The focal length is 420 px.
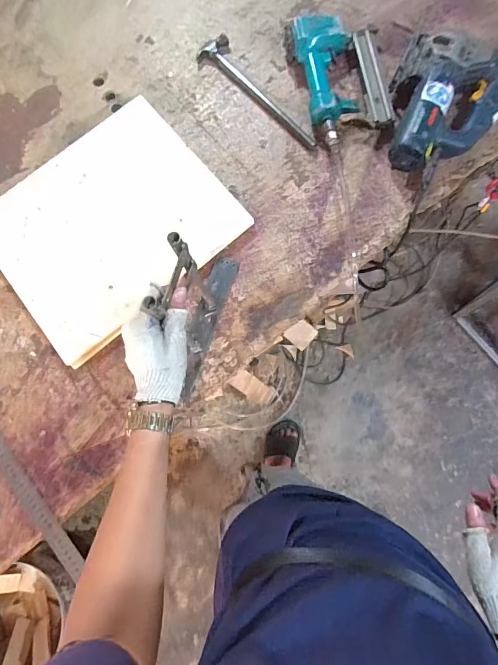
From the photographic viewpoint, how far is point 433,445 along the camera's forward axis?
1.289 meters

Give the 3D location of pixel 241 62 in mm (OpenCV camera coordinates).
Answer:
(-13, -500, 772)

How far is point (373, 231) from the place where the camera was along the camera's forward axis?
2.260 ft

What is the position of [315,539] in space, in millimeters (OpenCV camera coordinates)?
(68, 212, 427)

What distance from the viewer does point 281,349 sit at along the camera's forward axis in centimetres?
139.2

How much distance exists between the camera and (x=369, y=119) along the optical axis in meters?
0.705

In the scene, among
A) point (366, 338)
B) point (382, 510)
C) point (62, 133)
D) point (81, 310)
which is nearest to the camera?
point (81, 310)

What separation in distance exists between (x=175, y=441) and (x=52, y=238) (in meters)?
0.831

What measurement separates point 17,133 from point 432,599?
3.042 ft

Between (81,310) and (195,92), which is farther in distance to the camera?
(195,92)

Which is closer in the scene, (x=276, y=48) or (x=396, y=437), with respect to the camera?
(x=276, y=48)

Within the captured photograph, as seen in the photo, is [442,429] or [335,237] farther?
[442,429]

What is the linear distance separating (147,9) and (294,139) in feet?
1.336

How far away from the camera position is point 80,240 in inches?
27.56

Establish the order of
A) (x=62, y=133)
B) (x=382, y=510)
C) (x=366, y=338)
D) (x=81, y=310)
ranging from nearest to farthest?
(x=81, y=310) → (x=62, y=133) → (x=382, y=510) → (x=366, y=338)

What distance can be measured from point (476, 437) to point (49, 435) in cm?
119.2

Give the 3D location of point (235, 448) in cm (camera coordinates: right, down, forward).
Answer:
(-4.3, 37.4, 134.9)

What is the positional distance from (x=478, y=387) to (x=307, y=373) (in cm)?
53.9

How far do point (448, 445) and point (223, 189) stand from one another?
1048 millimetres

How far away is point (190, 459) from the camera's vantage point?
1344 mm

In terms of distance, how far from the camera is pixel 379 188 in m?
0.707

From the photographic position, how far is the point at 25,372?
2.255ft

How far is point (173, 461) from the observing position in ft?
4.415
